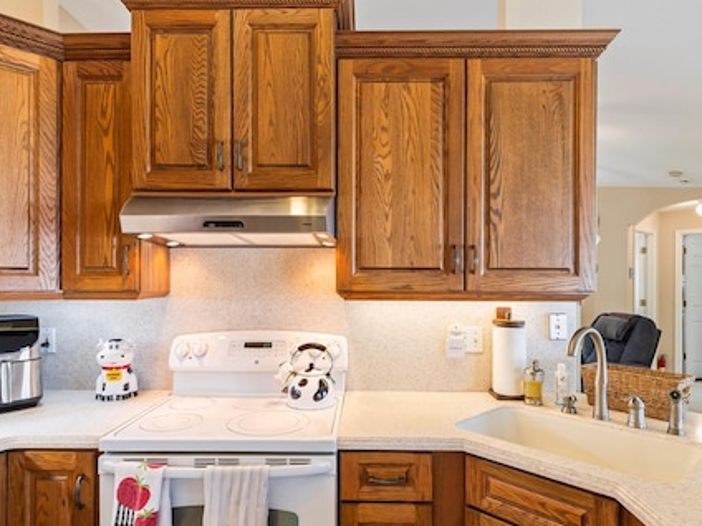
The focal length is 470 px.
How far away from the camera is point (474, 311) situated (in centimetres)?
205

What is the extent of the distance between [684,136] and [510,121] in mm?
3124

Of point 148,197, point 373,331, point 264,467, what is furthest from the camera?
point 373,331

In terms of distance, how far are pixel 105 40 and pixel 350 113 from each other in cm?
100

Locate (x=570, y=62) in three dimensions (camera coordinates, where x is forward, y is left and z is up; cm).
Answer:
(174, -81, 74)

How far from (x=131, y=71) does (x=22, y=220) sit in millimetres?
691

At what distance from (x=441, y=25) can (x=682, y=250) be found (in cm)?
578

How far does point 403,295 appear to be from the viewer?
1.80 m

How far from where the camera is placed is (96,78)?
1.89m

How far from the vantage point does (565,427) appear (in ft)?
5.44

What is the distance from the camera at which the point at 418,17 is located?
8.27 feet

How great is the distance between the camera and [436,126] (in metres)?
1.77

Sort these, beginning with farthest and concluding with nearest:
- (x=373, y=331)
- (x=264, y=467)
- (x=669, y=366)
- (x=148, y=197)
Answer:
1. (x=669, y=366)
2. (x=373, y=331)
3. (x=148, y=197)
4. (x=264, y=467)

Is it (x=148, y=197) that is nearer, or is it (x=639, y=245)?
(x=148, y=197)

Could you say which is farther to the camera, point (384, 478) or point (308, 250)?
point (308, 250)

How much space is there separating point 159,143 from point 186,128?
0.11 metres

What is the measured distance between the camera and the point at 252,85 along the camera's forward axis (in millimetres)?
1714

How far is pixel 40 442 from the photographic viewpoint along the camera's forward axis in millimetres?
1537

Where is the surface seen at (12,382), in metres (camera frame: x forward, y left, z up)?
(1.81, 1.26, -0.45)

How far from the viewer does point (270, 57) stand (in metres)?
1.72

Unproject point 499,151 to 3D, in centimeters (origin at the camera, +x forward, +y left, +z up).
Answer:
(176, -55, 42)

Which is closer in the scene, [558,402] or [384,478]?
[384,478]

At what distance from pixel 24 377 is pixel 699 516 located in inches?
84.6
